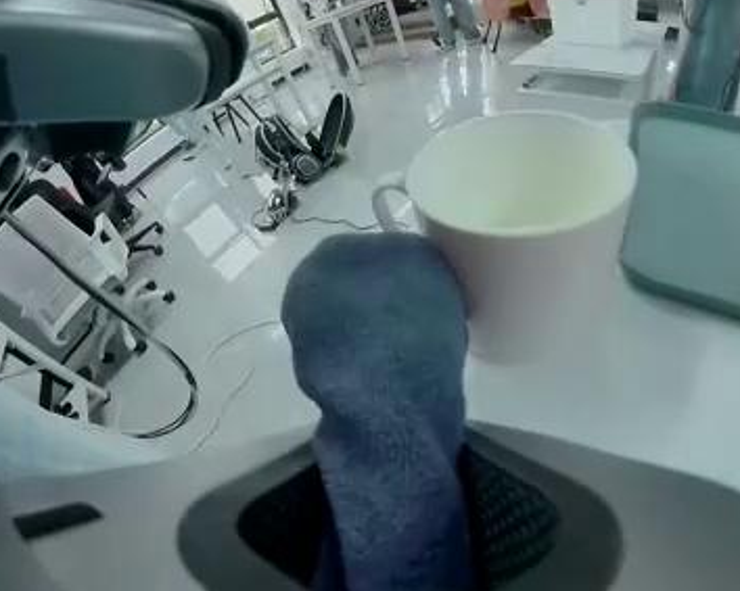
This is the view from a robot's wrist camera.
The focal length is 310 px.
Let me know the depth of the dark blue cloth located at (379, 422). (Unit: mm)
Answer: I'd say 70 mm.
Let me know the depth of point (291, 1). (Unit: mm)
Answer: I'd say 3466 mm.
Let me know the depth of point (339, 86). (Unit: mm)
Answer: I'd say 2678 mm.
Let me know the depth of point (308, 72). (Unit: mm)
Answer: I'd say 3497 mm.
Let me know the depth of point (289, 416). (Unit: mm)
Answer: I'd say 930 mm.
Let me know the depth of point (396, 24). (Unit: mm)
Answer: I'd say 2495 mm.
